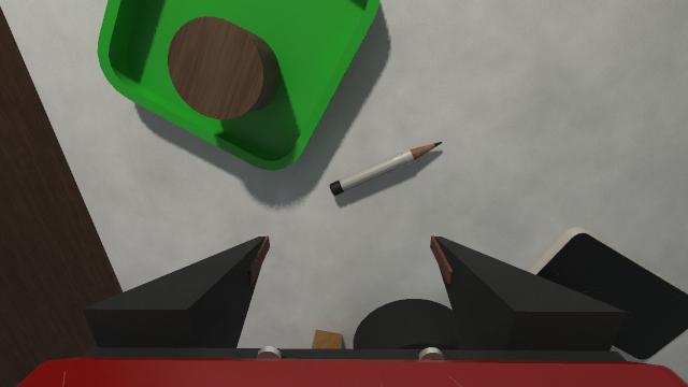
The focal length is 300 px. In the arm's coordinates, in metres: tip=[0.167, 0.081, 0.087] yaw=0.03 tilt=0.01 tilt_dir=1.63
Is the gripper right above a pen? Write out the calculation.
Pen: at (380, 169)
Going straight down, the gripper lands at: (349, 172)
Gap right in the picture ≈ 0.021 m
Gap up in the picture ≈ 0.005 m
Picture right, in the arm's axes = (cos(yaw), sin(yaw)) = (cos(0.03), sin(0.03)) = (1.000, 0.030)
Picture up, in the arm's axes = (-sin(yaw), cos(yaw)) = (-0.030, 1.000)
Move = gap right * picture right + gap up * picture up = 0.021 * (1.000, 0.030) + 0.005 * (-0.030, 1.000) = (0.021, 0.006) m
New position = tip + move = (0.167, 0.081) + (0.021, 0.006) = (0.188, 0.087) m
Distance to move = sqrt(0.021^2 + 0.006^2) = 0.022 m
Lined up (within 0.02 m)? 0.022 >= 0.02, so no
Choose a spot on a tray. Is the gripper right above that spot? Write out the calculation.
Tray: at (294, 44)
Going straight down, the gripper lands at: (349, 172)
Gap right in the picture ≈ -0.036 m
Gap up in the picture ≈ 0.086 m
Picture right, in the arm's axes = (cos(yaw), sin(yaw)) = (cos(0.03), sin(0.03)) = (1.000, 0.030)
Picture up, in the arm's axes = (-sin(yaw), cos(yaw)) = (-0.030, 1.000)
Move = gap right * picture right + gap up * picture up = -0.036 * (1.000, 0.030) + 0.086 * (-0.030, 1.000) = (-0.039, 0.085) m
New position = tip + move = (0.167, 0.081) + (-0.039, 0.085) = (0.128, 0.166) m
Distance to move = sqrt((-0.039)^2 + 0.085^2) = 0.094 m
Lined up (within 0.02 m)? 0.094 >= 0.02, so no
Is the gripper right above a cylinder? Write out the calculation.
Cylinder: at (221, 68)
Going straight down, the gripper lands at: (349, 172)
Gap right in the picture ≈ -0.068 m
Gap up in the picture ≈ 0.071 m
Picture right, in the arm's axes = (cos(yaw), sin(yaw)) = (cos(0.03), sin(0.03)) = (1.000, 0.030)
Picture up, in the arm's axes = (-sin(yaw), cos(yaw)) = (-0.030, 1.000)
Move = gap right * picture right + gap up * picture up = -0.068 * (1.000, 0.030) + 0.071 * (-0.030, 1.000) = (-0.070, 0.069) m
New position = tip + move = (0.167, 0.081) + (-0.070, 0.069) = (0.097, 0.150) m
Distance to move = sqrt((-0.070)^2 + 0.069^2) = 0.098 m
Lined up (within 0.02 m)? 0.098 >= 0.02, so no
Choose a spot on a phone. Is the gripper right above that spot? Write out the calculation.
Phone: at (619, 288)
Going straight down, the gripper lands at: (349, 172)
Gap right in the picture ≈ 0.225 m
Gap up in the picture ≈ -0.099 m
Picture right, in the arm's axes = (cos(yaw), sin(yaw)) = (cos(0.03), sin(0.03)) = (1.000, 0.030)
Picture up, in the arm's axes = (-sin(yaw), cos(yaw)) = (-0.030, 1.000)
Move = gap right * picture right + gap up * picture up = 0.225 * (1.000, 0.030) + (-0.099) * (-0.030, 1.000) = (0.228, -0.092) m
New position = tip + move = (0.167, 0.081) + (0.228, -0.092) = (0.395, -0.011) m
Distance to move = sqrt(0.228^2 + (-0.092)^2) = 0.246 m
Lined up (within 0.02 m)? 0.246 >= 0.02, so no
